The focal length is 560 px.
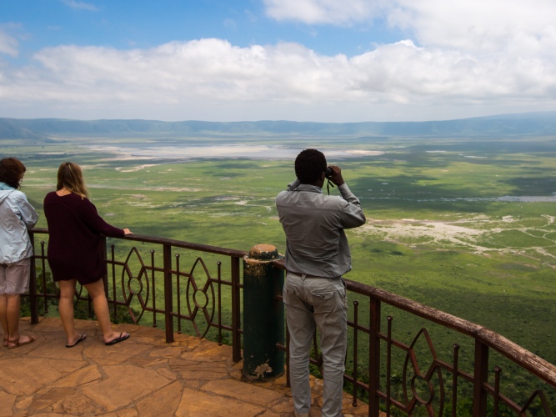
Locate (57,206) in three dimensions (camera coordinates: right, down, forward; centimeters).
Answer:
(-179, -2, 460)

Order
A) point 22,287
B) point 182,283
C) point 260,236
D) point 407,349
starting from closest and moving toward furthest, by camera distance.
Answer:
point 407,349 → point 22,287 → point 182,283 → point 260,236

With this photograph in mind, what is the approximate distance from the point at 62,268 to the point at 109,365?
90 centimetres

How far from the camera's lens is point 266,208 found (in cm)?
5627

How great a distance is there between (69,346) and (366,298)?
2209cm

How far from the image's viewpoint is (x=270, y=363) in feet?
14.5

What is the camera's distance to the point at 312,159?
11.1 ft

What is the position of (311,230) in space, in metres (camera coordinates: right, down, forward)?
(0.20, 0.13, 3.42)

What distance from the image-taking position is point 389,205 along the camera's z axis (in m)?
59.3

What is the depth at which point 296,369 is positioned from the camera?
12.1 feet

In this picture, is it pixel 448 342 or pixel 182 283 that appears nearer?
pixel 448 342

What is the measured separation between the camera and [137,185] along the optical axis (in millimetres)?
77095

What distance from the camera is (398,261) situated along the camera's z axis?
3542 centimetres

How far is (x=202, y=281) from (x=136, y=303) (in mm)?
4414

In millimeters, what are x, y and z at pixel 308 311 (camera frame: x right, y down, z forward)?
(199, 664, 3629)

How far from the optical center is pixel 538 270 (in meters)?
33.5

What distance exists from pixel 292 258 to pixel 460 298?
2617 centimetres

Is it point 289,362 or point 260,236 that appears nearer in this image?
point 289,362

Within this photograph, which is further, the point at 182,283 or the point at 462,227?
the point at 462,227

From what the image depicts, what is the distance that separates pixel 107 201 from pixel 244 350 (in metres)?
59.5

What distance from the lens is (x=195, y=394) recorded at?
4242 mm

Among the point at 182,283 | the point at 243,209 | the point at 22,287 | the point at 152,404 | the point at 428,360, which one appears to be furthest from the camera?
the point at 243,209

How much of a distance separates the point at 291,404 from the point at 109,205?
188 feet
